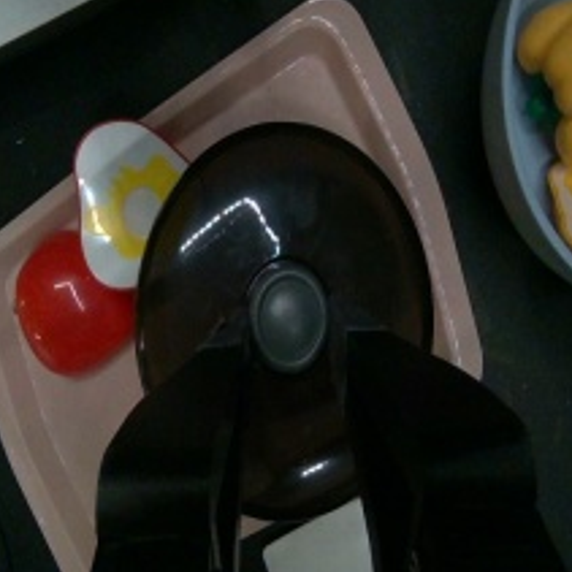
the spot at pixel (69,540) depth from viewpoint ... 206 mm.
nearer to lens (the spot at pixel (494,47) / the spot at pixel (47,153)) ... The spot at pixel (494,47).
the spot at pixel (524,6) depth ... 166 mm.
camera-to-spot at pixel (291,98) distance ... 191 mm.
